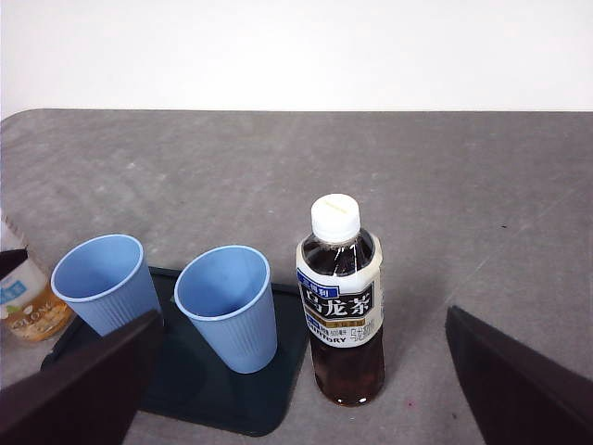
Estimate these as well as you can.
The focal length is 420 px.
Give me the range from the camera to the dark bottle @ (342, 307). 11.0 in
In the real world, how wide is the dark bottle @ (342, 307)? 2.2 in
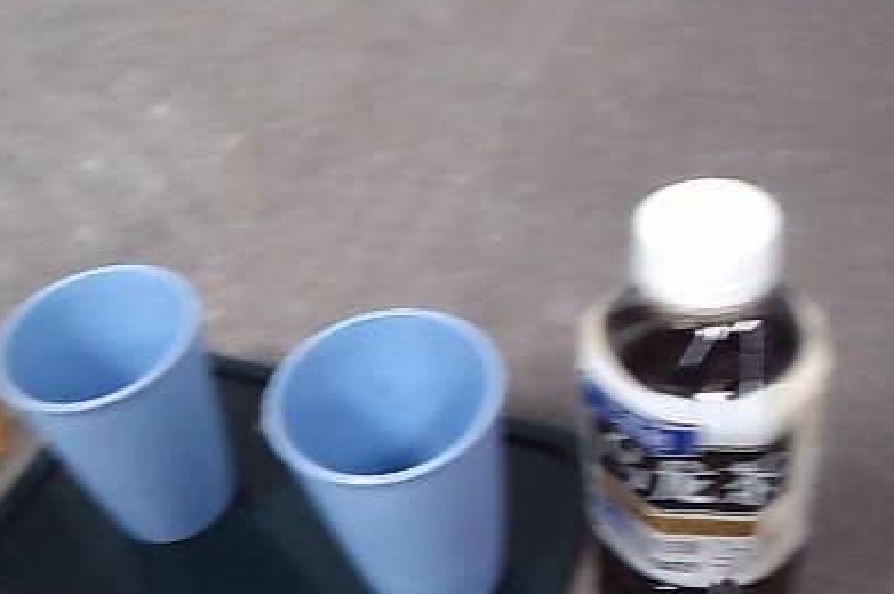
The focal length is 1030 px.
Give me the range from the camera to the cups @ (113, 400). 15.0 in
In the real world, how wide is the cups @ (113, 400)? 2.9 in
